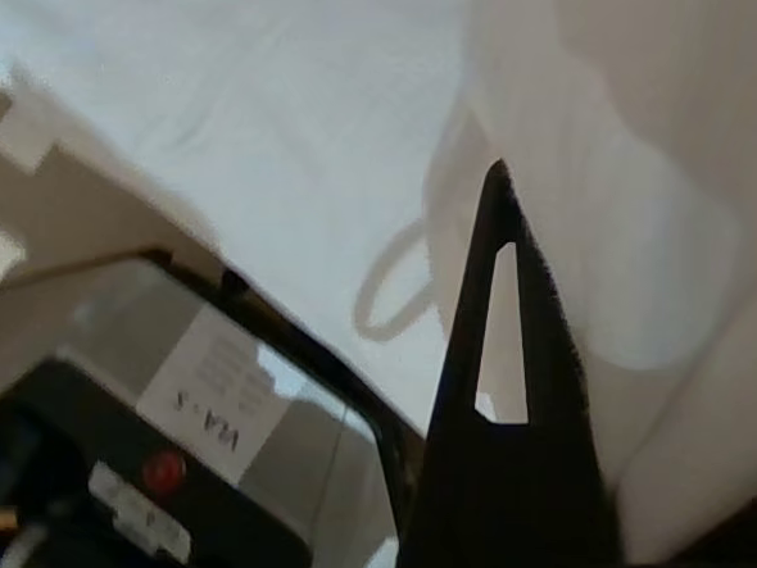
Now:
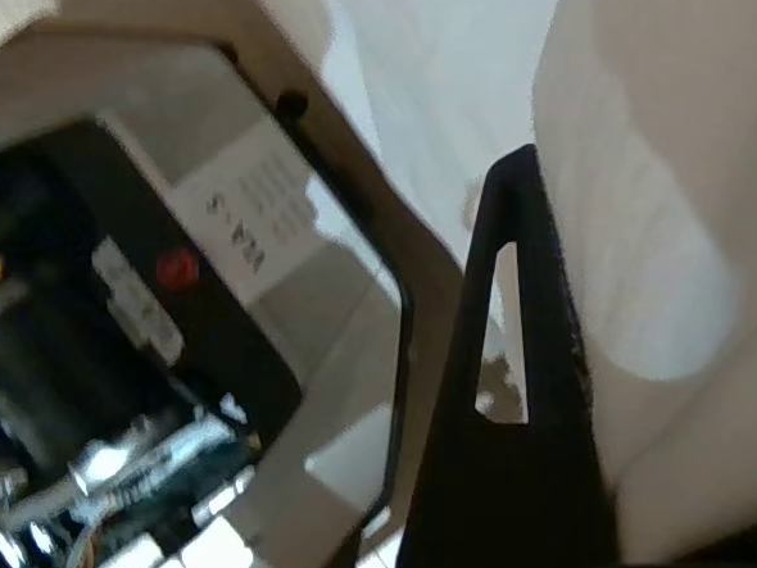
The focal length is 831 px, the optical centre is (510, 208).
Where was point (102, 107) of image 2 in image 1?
[59, 344]
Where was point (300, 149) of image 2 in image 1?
[243, 324]
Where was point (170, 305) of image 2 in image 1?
[168, 506]
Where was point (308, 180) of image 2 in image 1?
[257, 350]
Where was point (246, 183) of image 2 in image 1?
[203, 372]
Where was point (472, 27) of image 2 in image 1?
[223, 226]
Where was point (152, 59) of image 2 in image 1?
[90, 286]
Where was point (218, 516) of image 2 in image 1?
out of view
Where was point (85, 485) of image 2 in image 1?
out of view
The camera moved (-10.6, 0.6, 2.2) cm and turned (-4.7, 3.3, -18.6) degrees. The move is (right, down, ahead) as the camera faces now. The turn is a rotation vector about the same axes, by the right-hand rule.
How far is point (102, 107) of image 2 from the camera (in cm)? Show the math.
Match in image 1: (59, 344)
Lens distortion: small
With the camera's turn undone = (59, 344) rotated by (4.7, -3.3, 18.6) degrees = (-13, 116)
Disparity in x = -13 - 102 = -115 px
Pixels from centre = -13 - 510 = -523 px
Depth = (focal length * move right - pixels from centre * move ahead) / disparity = (831 * (-10.6) - (-523) * 2.2) / (-115) = (-8808.6 - (-1150.6)) / (-115) = -7658 / (-115) = 66.6 cm
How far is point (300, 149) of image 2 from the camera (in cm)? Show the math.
Match in image 1: (243, 324)
Lens distortion: small
With the camera's turn undone = (243, 324) rotated by (4.7, -3.3, 18.6) degrees = (178, 158)
Disparity in x = 178 - 300 = -122 px
Pixels from centre = 178 - 510 = -332 px
Depth = (focal length * move right - pixels from centre * move ahead) / disparity = (831 * (-10.6) - (-332) * 2.2) / (-122) = (-8808.6 - (-730.4)) / (-122) = -8078.2 / (-122) = 66.2 cm
